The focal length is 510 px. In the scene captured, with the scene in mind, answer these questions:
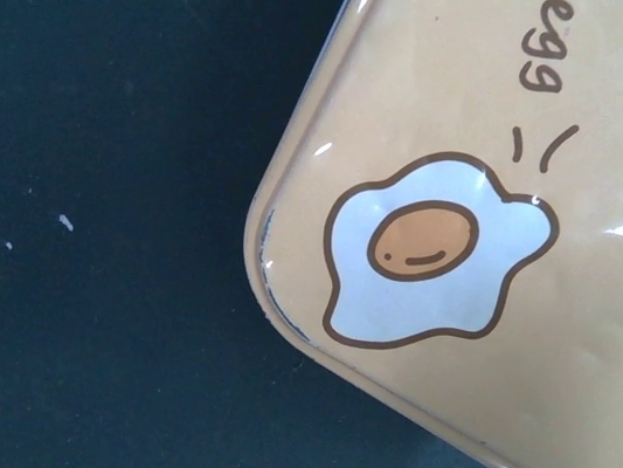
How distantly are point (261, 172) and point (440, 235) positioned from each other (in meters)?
0.072

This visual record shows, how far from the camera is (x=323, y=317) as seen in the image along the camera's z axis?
83mm

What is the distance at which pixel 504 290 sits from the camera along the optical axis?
8.1cm

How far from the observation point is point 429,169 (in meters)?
0.079

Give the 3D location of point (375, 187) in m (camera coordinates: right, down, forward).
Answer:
(0.010, -0.007, 0.081)

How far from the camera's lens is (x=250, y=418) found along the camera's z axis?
15.0cm

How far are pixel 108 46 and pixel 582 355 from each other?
0.458ft

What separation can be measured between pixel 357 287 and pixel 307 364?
0.069m

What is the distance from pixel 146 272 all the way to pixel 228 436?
0.055 m

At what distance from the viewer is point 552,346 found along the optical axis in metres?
0.080

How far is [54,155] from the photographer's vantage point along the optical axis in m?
0.151

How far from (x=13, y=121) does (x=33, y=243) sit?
0.036 metres

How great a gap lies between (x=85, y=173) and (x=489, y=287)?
0.393 feet

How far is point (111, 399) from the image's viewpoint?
157 mm

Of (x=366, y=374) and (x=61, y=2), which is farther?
(x=61, y=2)

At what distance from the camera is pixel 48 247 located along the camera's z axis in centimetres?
15.5

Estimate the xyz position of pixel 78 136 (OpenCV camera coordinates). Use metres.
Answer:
(-0.067, -0.028, 0.149)

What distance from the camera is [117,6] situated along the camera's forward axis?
0.144m

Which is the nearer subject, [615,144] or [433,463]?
[615,144]

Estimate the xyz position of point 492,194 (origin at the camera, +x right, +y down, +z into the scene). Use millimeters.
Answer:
(28, -6, 78)
